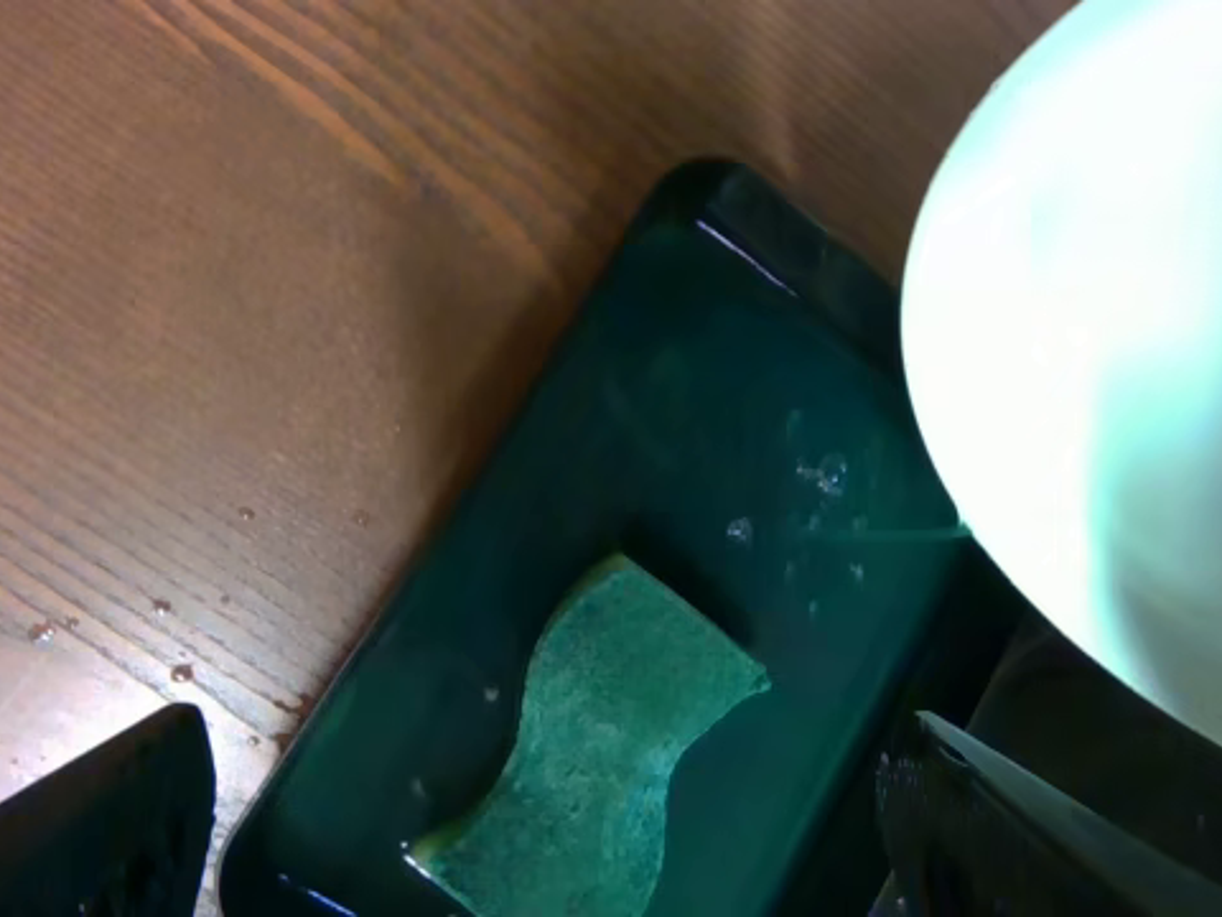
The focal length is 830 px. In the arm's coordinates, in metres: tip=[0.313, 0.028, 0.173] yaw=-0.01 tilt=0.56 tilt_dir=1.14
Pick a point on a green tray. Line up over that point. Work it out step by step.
Green tray: pixel (594, 436)
Where the gripper would land: (408, 588)
Gap right in the image ≈ 0.061 m
Gap up in the image ≈ 0.051 m
Image right, in the arm's axes = (cos(yaw), sin(yaw)) = (cos(-0.01), sin(-0.01)) = (1.000, -0.010)
Image up, in the arm's axes = (-sin(yaw), cos(yaw)) = (0.010, 1.000)
Move = gap right · image right + gap up · image up = 0.061 · (1.000, -0.010) + 0.051 · (0.010, 1.000) = (0.062, 0.050) m
Target = tip + move = (0.313, 0.028) + (0.062, 0.050) = (0.375, 0.078) m
Distance to move = √(0.062² + 0.050²) = 0.080 m
Lined up before moving (within 0.02 m)? 0.080 ≥ 0.02, so no
